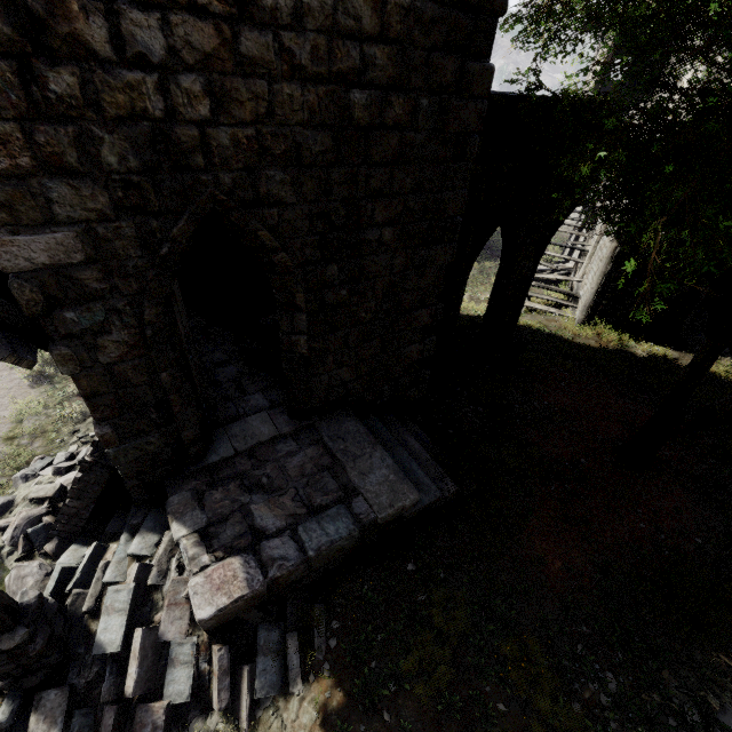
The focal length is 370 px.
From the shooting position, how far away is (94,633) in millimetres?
4715

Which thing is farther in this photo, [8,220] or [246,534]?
[246,534]

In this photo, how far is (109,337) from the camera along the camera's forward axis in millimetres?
4305

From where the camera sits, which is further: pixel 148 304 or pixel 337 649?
pixel 337 649

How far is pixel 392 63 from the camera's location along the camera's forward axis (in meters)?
4.36

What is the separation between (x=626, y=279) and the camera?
12422mm

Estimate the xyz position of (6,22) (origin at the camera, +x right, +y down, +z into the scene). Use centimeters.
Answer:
(-268, -256, 272)

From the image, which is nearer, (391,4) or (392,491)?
(391,4)

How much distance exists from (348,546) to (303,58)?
6.19 m

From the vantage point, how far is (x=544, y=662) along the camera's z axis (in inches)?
191

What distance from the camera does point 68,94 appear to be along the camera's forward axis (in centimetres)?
309

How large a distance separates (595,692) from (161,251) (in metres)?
7.59

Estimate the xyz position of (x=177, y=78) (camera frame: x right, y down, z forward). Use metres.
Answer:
(-1.75, -2.68, 3.41)

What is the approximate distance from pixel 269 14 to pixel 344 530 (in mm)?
6089

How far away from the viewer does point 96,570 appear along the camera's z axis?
529 centimetres

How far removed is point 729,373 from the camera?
37.1 ft

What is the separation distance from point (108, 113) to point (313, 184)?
2.14 m

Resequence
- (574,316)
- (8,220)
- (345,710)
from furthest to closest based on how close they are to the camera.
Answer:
(574,316), (345,710), (8,220)

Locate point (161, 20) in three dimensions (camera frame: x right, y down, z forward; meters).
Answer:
(-1.76, -2.98, 3.15)

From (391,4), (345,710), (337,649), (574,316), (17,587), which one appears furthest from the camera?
(574,316)

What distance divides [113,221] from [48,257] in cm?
69

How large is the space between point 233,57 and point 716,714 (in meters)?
9.26

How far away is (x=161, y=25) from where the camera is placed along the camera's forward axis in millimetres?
3168
